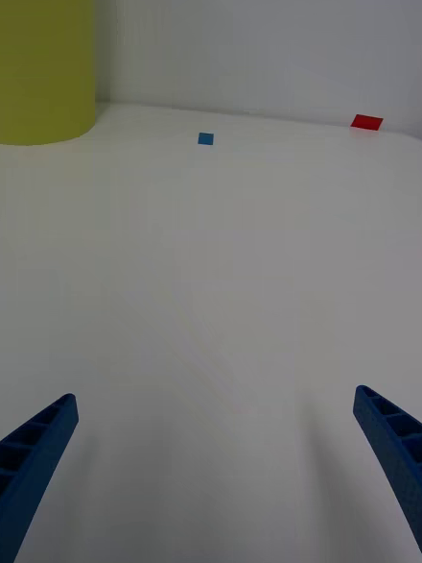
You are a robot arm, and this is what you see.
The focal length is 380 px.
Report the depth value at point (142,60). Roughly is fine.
20 inches

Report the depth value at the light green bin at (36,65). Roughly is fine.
15 inches

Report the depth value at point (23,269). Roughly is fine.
10 inches

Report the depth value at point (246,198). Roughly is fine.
15 inches

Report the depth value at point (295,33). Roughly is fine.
20 inches

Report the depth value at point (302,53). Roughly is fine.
20 inches

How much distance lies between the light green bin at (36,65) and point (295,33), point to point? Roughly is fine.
13 inches

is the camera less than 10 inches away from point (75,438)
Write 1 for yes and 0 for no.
1

